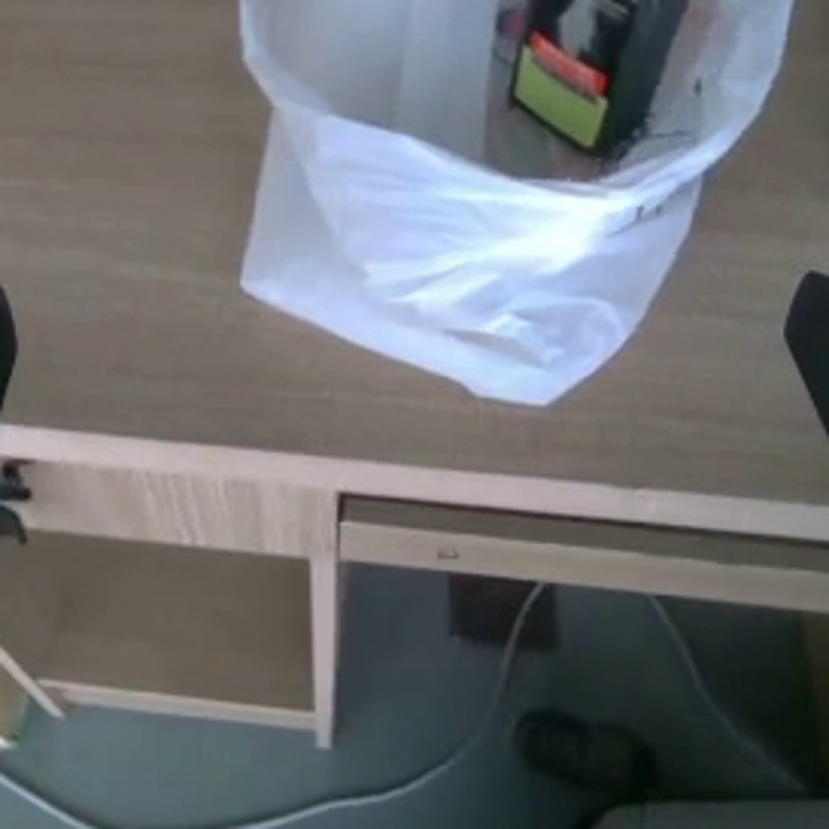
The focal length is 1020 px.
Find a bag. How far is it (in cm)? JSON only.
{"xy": [502, 129], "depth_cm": 47.8}
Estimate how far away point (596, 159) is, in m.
0.466
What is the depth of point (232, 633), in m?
0.930
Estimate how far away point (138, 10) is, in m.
0.530
